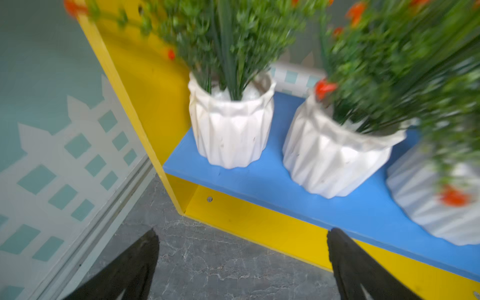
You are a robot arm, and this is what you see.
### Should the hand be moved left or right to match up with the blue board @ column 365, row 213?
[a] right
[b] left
a

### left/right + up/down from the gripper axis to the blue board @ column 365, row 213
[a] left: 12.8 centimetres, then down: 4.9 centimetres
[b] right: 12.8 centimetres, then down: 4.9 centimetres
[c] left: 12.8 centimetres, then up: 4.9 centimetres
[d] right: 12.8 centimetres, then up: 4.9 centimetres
b

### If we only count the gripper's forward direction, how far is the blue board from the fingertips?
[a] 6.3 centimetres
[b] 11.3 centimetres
a

